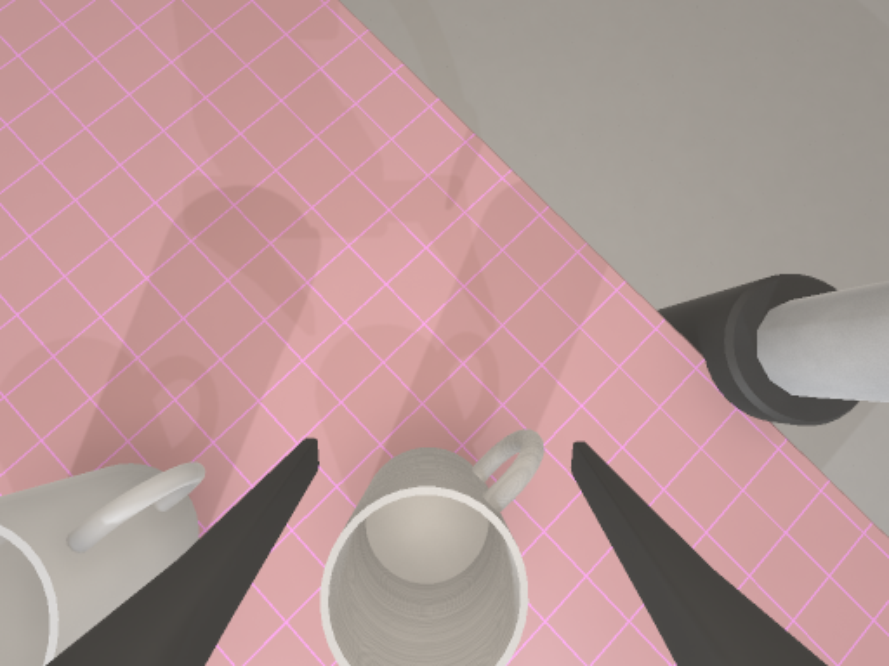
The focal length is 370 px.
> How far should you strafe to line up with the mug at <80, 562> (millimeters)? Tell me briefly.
From here, 142 millimetres left.
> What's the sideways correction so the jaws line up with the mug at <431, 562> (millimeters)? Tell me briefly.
8 millimetres left, more or less.
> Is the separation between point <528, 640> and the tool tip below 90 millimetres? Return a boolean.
false
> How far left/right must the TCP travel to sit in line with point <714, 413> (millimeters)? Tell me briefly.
About 166 millimetres right.
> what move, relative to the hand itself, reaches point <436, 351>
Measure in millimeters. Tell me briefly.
It's 6 millimetres left, 20 millimetres up and 84 millimetres forward.
